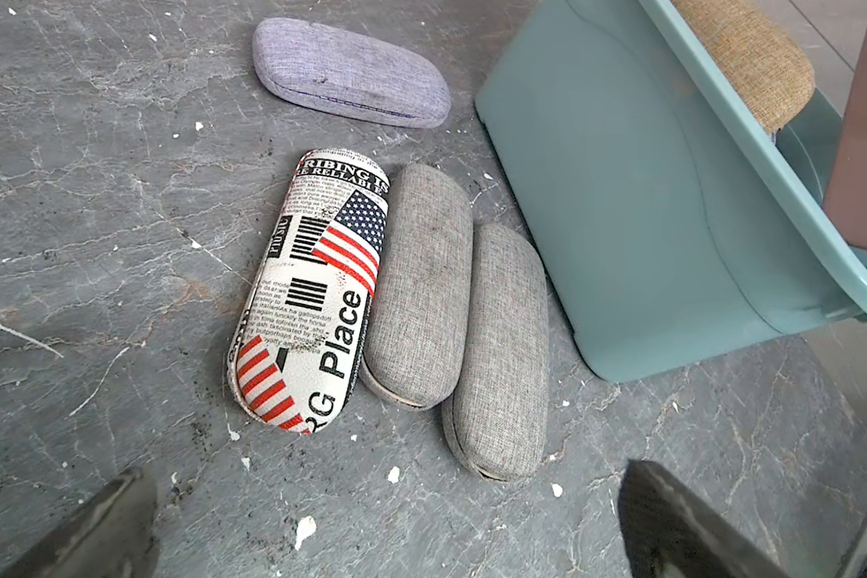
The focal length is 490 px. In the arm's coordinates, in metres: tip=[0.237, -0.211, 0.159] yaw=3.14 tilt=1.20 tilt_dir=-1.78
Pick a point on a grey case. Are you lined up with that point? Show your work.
Grey case: at (417, 283)
Spot straight below the gripper: (221, 577)
Offset right in the picture ≈ 0.073 m
Offset up in the picture ≈ 0.129 m
Picture right, in the arm's axes = (cos(yaw), sin(yaw)) = (cos(3.14), sin(3.14)) = (-1.000, 0.002)
Picture up, in the arm's axes = (-sin(yaw), cos(yaw)) = (-0.002, -1.000)
Move = offset right × picture right + offset up × picture up = 0.073 × (-1.000, 0.002) + 0.129 × (-0.002, -1.000) = (-0.073, -0.129) m
Target = tip + move = (0.237, -0.211) + (-0.073, -0.129) = (0.164, -0.340) m
Length of the move = √((-0.073)² + (-0.129)²) = 0.148 m
Lined up (within 0.02 m)? 0.148 ≥ 0.02, so no
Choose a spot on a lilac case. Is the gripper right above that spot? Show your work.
Lilac case: at (348, 71)
Spot straight below the gripper: (221, 577)
Offset right in the picture ≈ 0.020 m
Offset up in the picture ≈ 0.272 m
Picture right, in the arm's axes = (cos(yaw), sin(yaw)) = (cos(3.14), sin(3.14)) = (-1.000, 0.002)
Picture up, in the arm's axes = (-sin(yaw), cos(yaw)) = (-0.002, -1.000)
Move = offset right × picture right + offset up × picture up = 0.020 × (-1.000, 0.002) + 0.272 × (-0.002, -1.000) = (-0.021, -0.272) m
Target = tip + move = (0.237, -0.211) + (-0.021, -0.272) = (0.216, -0.483) m
Length of the move = √((-0.021)² + (-0.272)²) = 0.273 m
Lined up (within 0.02 m)? 0.273 ≥ 0.02, so no
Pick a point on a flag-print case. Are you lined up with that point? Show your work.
Flag-print case: at (315, 292)
Spot straight below the gripper: (221, 577)
Offset right in the picture ≈ 0.015 m
Offset up in the picture ≈ 0.109 m
Picture right, in the arm's axes = (cos(yaw), sin(yaw)) = (cos(3.14), sin(3.14)) = (-1.000, 0.002)
Picture up, in the arm's axes = (-sin(yaw), cos(yaw)) = (-0.002, -1.000)
Move = offset right × picture right + offset up × picture up = 0.015 × (-1.000, 0.002) + 0.109 × (-0.002, -1.000) = (-0.015, -0.109) m
Target = tip + move = (0.237, -0.211) + (-0.015, -0.109) = (0.222, -0.320) m
Length of the move = √((-0.015)² + (-0.109)²) = 0.110 m
Lined up (within 0.02 m)? 0.110 ≥ 0.02, so no
